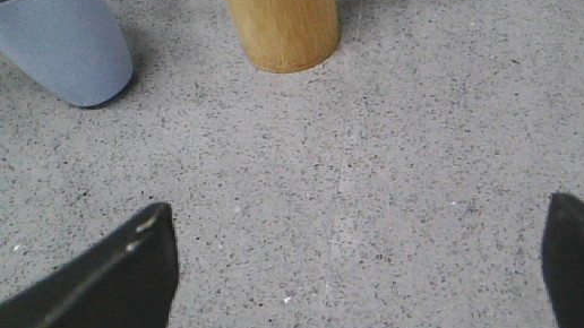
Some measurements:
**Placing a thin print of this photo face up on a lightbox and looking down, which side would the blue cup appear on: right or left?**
left

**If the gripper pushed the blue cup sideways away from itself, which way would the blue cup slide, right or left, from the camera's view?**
left

